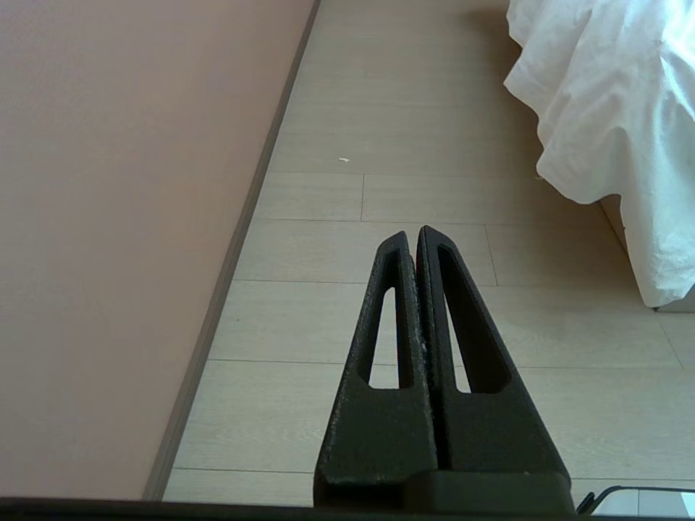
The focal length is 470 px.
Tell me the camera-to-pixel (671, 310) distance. Around 906 mm
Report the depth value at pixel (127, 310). Around 611 mm
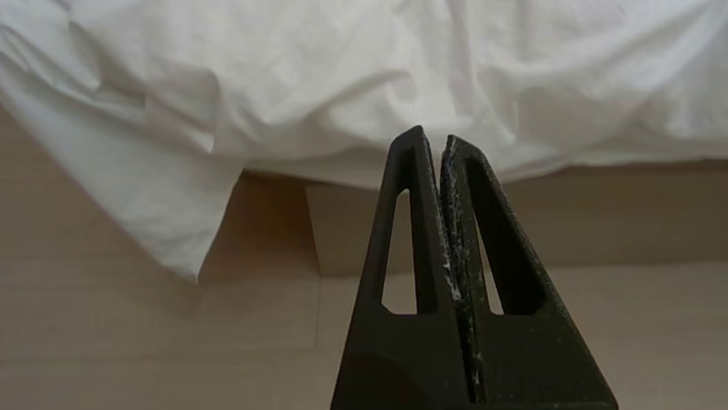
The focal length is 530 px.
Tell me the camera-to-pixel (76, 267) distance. Around 946 mm
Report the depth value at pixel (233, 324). Around 850 mm
